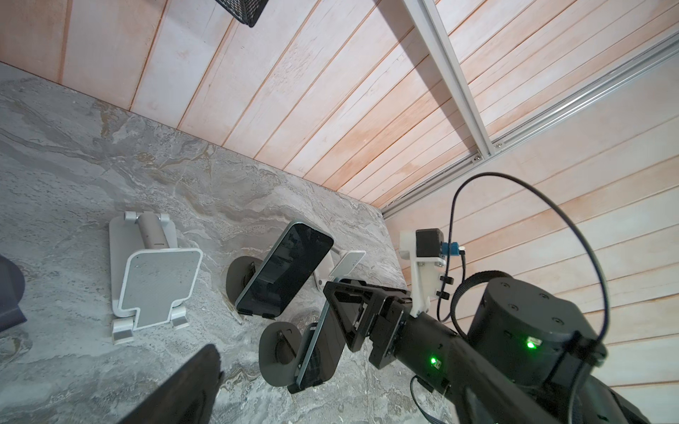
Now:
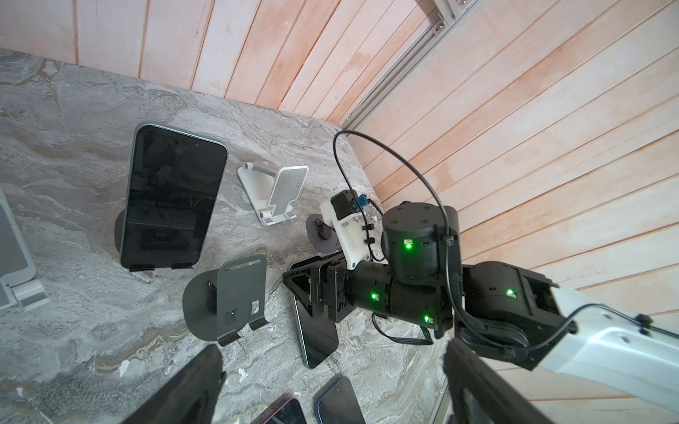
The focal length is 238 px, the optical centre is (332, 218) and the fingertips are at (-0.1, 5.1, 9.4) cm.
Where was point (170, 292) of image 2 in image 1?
[252, 336]
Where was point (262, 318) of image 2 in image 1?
[321, 379]
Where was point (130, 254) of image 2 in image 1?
[245, 300]
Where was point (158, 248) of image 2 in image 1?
[263, 300]
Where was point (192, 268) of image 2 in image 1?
[275, 319]
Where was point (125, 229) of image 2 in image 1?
[252, 282]
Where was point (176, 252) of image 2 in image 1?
[271, 305]
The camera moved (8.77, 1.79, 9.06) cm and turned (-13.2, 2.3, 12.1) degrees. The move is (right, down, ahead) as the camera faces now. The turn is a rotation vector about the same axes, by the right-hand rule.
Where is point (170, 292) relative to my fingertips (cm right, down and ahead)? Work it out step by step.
Same point in image 1: (252, 336)
Lens distortion: small
With the camera's turn undone = (252, 336) rotated by (13.2, -2.3, -12.1) degrees = (268, 289)
Disparity in x = 268 − 170 = 98 px
Pixels from centre = 268 − 332 = -64 px
Depth = (focal length × move right − pixels from centre × move ahead) ÷ disparity = (238 × 8.77 − (-64) × 9.06) ÷ 98 = (2087.26 − (-579.84)) ÷ 98 = 2667.1 ÷ 98 = 27.2 cm
Right of the camera ≈ -18.5 cm
Down from the camera ≈ 7.9 cm
From the fingertips = (right, down, depth) − fingertips = (-18.5, 7.9, 27.2) − (-0.1, 5.1, 9.4) = (-18.4, 2.8, 17.8) cm
Between the fingers? no
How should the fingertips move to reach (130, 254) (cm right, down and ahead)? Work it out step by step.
Same point in image 1: (245, 300)
Lens distortion: small
With the camera's turn undone = (245, 300) rotated by (13.2, -2.3, -12.1) degrees = (252, 260)
Disparity in x = 252 − 130 = 122 px
Pixels from centre = 252 − 332 = -80 px
Depth = (focal length × move right − pixels from centre × move ahead) ÷ disparity = (238 × 8.77 − (-80) × 9.06) ÷ 122 = (2087.26 − (-724.8)) ÷ 122 = 2812.06 ÷ 122 = 23.0 cm
Right of the camera ≈ -19.5 cm
Down from the camera ≈ 3.2 cm
From the fingertips = (right, down, depth) − fingertips = (-19.5, 3.2, 23.0) − (-0.1, 5.1, 9.4) = (-19.4, -1.9, 13.6) cm
Between the fingers? no
